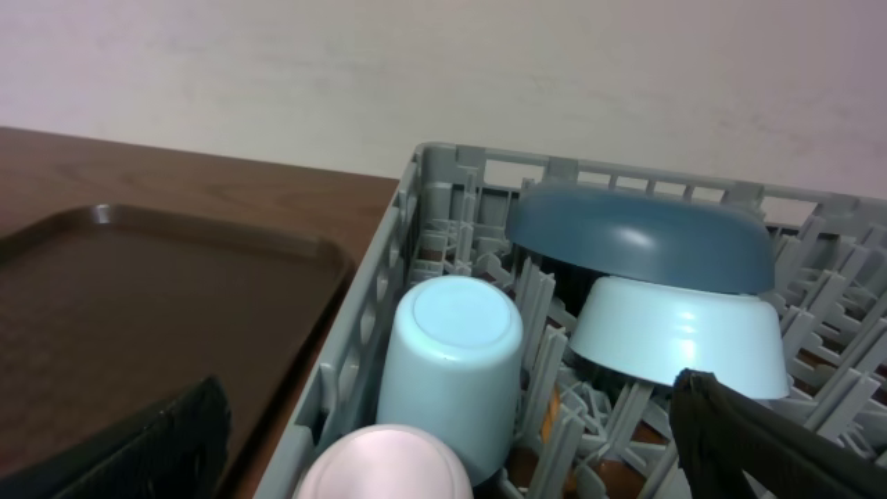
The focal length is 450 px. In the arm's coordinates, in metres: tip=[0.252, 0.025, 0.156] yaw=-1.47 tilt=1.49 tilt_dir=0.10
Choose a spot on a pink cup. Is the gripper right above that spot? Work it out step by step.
Pink cup: at (388, 469)
Going straight down, the gripper lands: below the picture
Gap right in the picture ≈ -0.012 m
Gap up in the picture ≈ 0.023 m
Picture right, in the arm's axes = (cos(yaw), sin(yaw)) = (cos(-1.47), sin(-1.47)) = (0.101, -0.995)
Picture up, in the arm's axes = (-sin(yaw), cos(yaw)) = (0.995, 0.101)
Move = gap right · picture right + gap up · picture up = -0.012 · (0.101, -0.995) + 0.023 · (0.995, 0.101) = (0.022, 0.014) m
Target = tip + move = (0.252, 0.025) + (0.022, 0.014) = (0.274, 0.039) m
Distance to move = √(0.022² + 0.014²) = 0.026 m
Lined up (within 0.02 m)? 0.026 ≥ 0.02, so no
